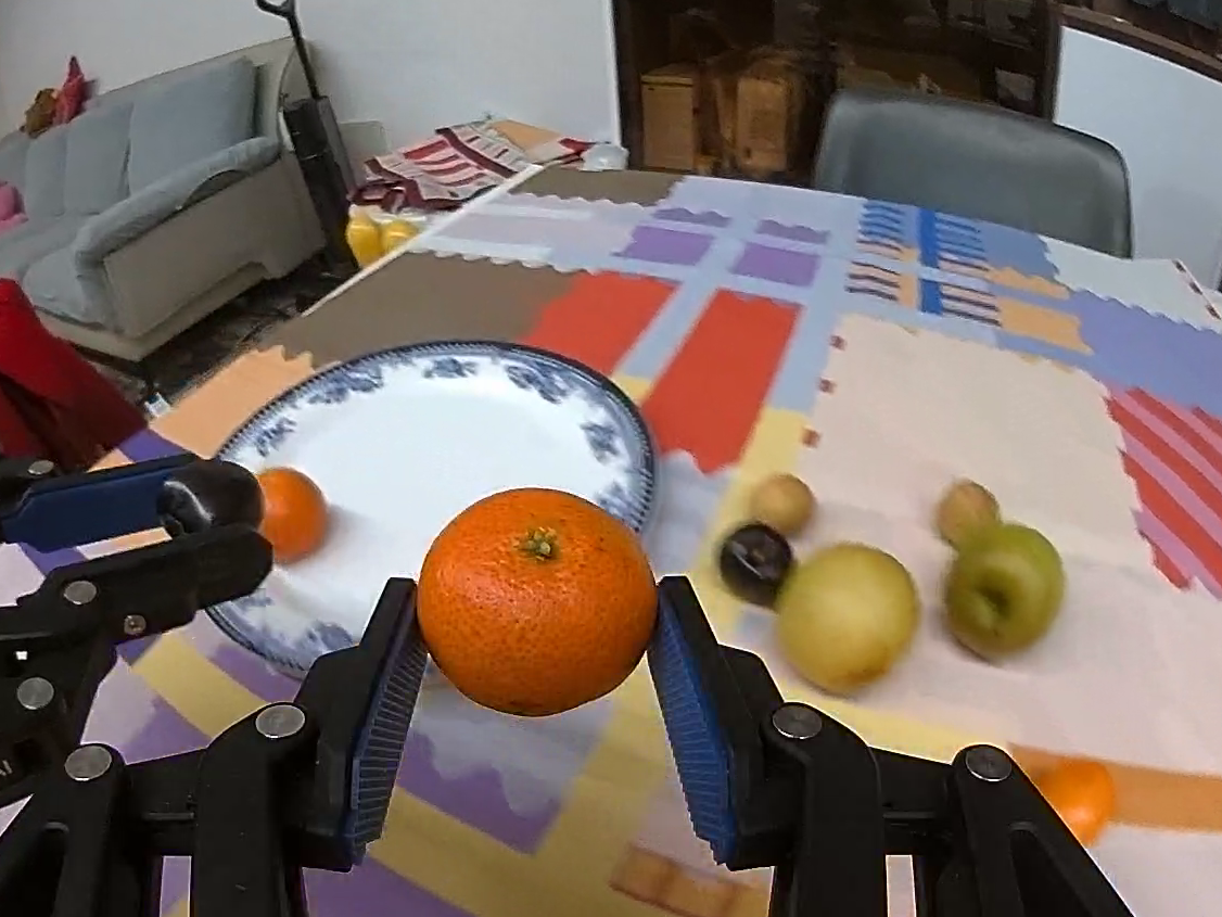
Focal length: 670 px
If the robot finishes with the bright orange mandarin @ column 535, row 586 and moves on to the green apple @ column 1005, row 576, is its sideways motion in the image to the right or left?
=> right
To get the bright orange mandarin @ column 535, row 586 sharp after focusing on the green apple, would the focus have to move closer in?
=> yes
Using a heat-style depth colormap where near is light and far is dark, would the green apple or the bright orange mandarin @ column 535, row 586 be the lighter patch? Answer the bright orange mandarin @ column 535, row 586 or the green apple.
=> the bright orange mandarin
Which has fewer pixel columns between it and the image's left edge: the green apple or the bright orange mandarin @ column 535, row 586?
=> the bright orange mandarin
